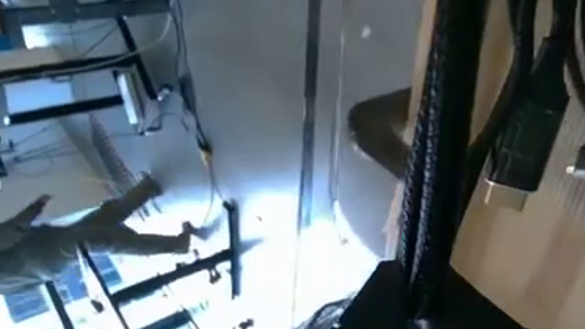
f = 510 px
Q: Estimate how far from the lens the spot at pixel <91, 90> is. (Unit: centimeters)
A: roughly 347.5 centimeters
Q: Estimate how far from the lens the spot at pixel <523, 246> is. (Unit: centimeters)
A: roughly 27.5 centimeters
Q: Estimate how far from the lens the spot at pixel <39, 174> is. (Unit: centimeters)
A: roughly 414.7 centimeters
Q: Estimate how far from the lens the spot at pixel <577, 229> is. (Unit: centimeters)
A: roughly 24.2 centimeters
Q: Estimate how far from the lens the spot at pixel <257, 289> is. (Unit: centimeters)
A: roughly 307.2 centimeters
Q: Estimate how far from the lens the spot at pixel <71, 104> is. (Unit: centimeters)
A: roughly 346.2 centimeters
